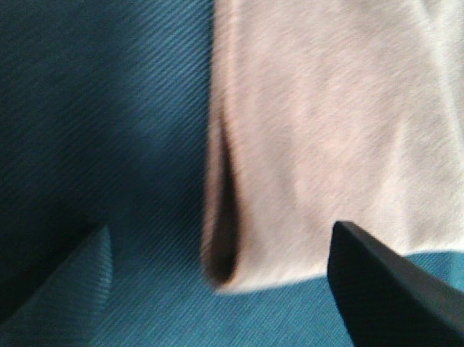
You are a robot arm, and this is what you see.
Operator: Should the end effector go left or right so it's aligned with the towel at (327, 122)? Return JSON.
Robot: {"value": "right"}
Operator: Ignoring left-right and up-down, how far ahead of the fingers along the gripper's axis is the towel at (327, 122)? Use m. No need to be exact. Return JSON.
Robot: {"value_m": 0.05}
